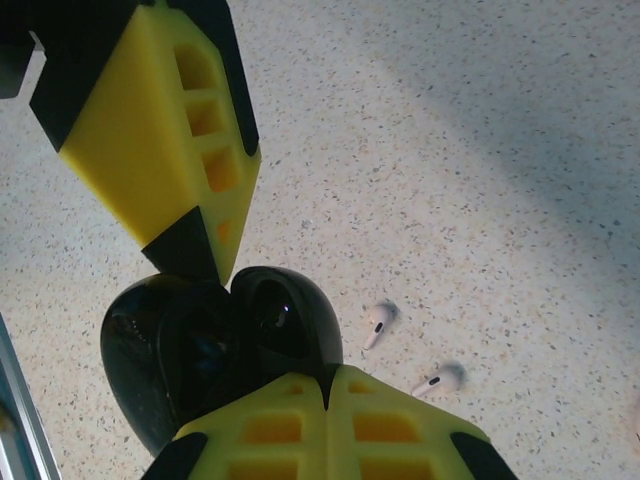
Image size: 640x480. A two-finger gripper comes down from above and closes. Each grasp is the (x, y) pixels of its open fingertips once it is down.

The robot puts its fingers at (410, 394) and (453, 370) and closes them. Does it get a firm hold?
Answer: No

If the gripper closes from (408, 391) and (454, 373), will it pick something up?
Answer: No

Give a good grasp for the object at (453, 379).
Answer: [[421, 359], [448, 414]]

